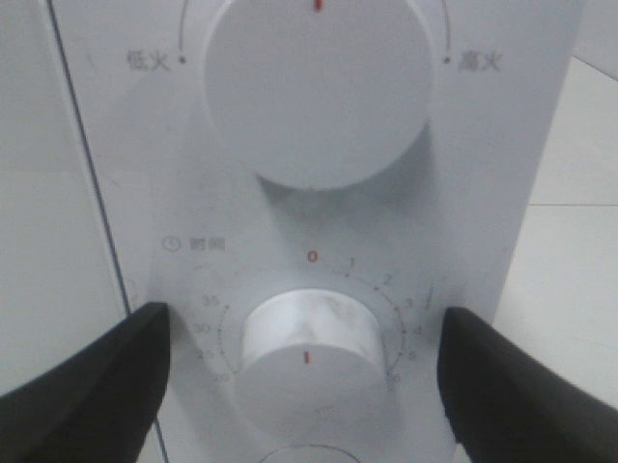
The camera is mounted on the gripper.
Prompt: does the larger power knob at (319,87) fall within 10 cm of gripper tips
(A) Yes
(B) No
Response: A

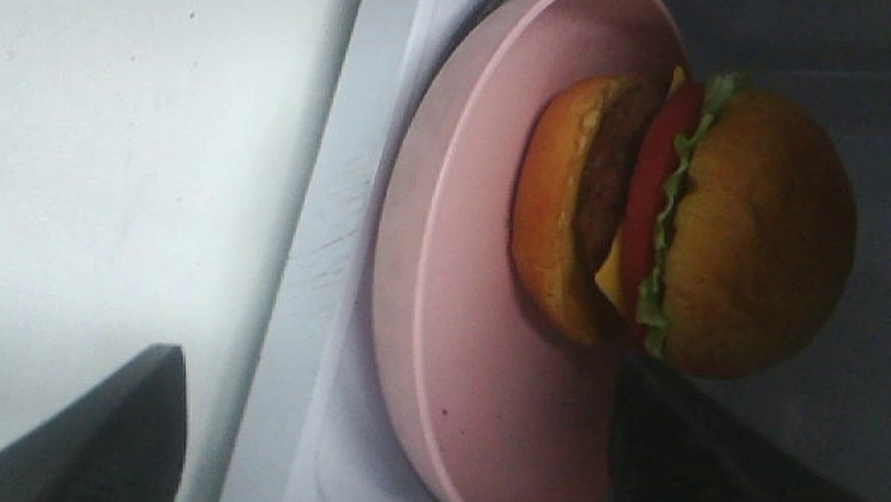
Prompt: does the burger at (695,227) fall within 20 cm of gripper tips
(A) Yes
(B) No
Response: A

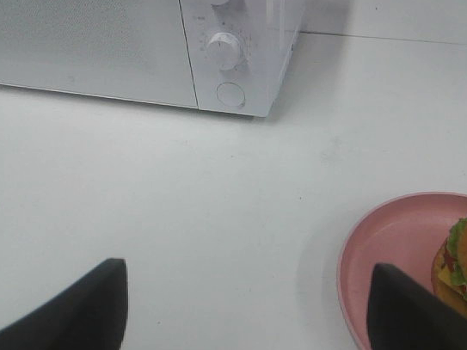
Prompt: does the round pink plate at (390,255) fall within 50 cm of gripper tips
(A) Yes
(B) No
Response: A

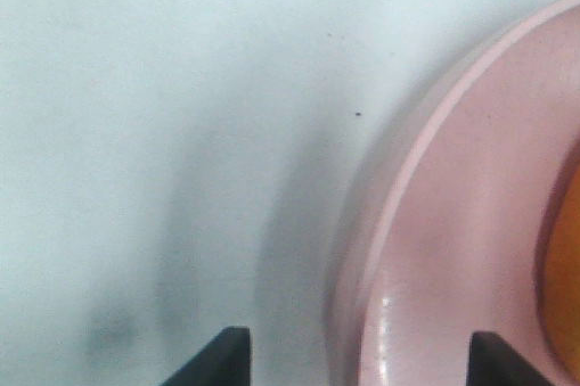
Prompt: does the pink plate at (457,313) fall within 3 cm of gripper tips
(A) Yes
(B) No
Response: B

